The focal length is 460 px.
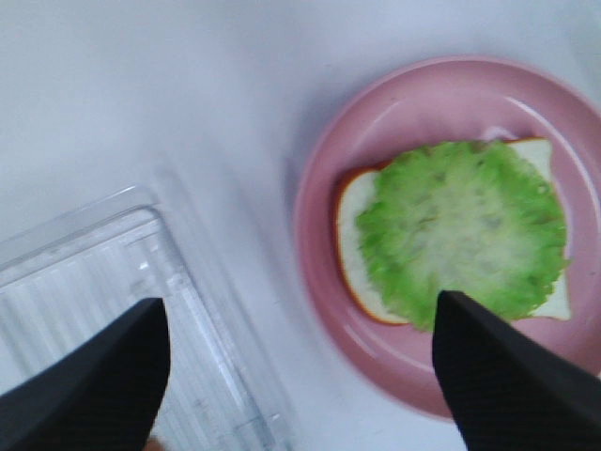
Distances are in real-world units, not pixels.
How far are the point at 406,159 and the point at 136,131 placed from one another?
0.160 meters

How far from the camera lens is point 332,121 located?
0.256 m

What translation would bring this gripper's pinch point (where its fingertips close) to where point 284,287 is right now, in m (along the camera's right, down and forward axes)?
(-0.009, 0.019, 0.166)

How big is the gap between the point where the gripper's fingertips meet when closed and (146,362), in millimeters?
38

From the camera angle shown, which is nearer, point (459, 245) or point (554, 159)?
point (459, 245)

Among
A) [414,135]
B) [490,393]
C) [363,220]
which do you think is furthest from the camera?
[414,135]

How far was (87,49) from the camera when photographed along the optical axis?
275 mm

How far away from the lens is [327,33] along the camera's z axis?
0.286 m

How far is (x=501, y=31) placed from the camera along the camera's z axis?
0.296 m

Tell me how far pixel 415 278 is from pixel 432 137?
88mm

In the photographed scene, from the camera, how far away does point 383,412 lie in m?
0.292

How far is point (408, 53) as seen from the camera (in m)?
0.291

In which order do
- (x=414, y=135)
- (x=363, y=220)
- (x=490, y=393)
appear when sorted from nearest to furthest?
(x=490, y=393) → (x=363, y=220) → (x=414, y=135)

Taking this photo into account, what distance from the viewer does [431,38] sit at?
0.957 feet

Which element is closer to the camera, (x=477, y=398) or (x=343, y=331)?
(x=477, y=398)

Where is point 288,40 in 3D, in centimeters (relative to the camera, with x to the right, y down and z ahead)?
(-0.6, -10.0, 28.4)

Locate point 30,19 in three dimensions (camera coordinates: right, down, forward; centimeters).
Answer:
(-15.6, -10.8, 27.2)

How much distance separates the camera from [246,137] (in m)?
0.283

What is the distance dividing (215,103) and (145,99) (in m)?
0.041

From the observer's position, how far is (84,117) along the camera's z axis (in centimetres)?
27.6

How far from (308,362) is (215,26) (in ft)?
0.697

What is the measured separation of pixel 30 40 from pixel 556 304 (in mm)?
342

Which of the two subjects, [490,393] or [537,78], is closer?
[490,393]

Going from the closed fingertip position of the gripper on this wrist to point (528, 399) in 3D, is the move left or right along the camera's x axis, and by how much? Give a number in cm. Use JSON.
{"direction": "right", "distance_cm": 3.8}

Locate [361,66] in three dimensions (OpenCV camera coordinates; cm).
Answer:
(3.9, -8.6, 28.8)

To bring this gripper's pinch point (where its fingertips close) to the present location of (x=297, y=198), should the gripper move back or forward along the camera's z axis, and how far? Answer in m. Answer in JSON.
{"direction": "forward", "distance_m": 0.138}

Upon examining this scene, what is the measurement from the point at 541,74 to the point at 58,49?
0.906 ft
